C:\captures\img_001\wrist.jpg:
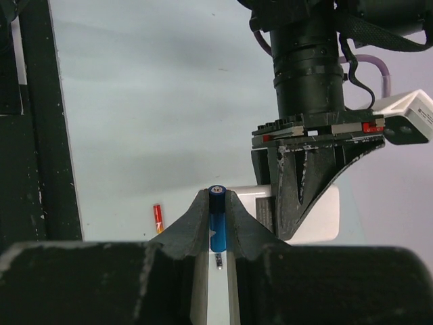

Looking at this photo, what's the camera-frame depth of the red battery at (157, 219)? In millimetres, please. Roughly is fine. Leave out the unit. 402
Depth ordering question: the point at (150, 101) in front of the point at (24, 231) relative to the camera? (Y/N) N.
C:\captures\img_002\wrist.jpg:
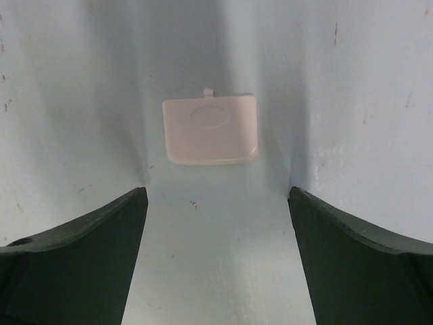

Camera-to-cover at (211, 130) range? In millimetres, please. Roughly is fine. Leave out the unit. 144
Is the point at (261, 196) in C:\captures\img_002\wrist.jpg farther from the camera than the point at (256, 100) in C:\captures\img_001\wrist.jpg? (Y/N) N.
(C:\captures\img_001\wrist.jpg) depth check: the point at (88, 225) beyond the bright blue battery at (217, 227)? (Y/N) Y.
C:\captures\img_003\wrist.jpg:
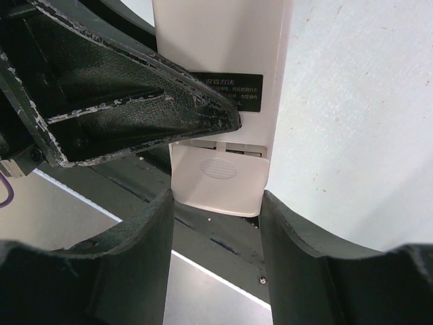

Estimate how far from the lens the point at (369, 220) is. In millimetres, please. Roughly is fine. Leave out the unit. 340
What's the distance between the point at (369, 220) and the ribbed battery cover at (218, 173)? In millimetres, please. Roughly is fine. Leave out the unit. 293
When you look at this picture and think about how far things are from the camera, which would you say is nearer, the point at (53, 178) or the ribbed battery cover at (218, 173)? ribbed battery cover at (218, 173)
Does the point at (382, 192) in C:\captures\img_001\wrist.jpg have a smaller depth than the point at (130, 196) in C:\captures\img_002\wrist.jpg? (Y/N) N.
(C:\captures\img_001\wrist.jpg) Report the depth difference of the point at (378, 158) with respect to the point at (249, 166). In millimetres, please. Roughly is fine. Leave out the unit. 137
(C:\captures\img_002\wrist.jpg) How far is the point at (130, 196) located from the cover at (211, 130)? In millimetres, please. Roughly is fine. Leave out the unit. 54
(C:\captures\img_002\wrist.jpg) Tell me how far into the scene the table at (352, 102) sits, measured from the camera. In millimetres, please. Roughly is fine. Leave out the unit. 135
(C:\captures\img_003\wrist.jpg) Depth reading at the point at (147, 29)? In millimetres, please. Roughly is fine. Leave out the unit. 129
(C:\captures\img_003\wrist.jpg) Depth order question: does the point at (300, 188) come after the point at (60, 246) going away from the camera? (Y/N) N.
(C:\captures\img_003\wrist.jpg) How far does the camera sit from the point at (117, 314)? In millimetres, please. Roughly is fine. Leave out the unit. 68
